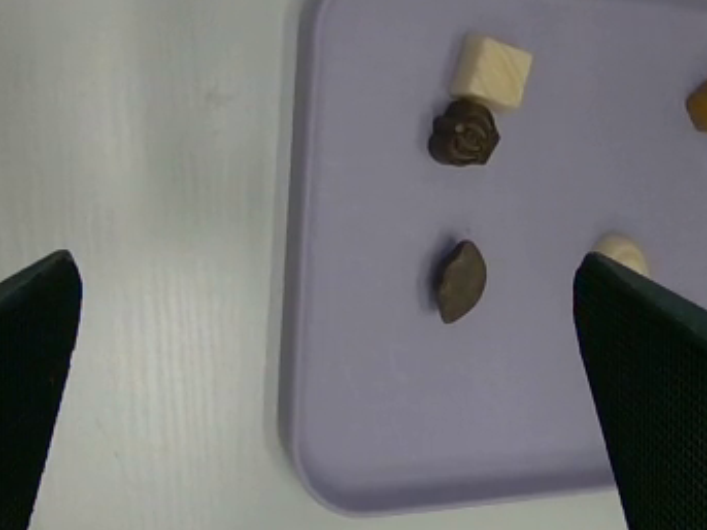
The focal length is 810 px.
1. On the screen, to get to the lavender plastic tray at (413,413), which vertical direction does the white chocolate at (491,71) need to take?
down
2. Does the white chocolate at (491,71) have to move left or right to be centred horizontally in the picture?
left
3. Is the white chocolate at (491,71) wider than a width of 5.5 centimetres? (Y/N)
N.
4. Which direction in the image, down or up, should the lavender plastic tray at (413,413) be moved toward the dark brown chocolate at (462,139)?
up
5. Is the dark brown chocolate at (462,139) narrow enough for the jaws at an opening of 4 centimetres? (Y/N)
Y.
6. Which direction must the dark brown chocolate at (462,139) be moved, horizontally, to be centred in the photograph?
left
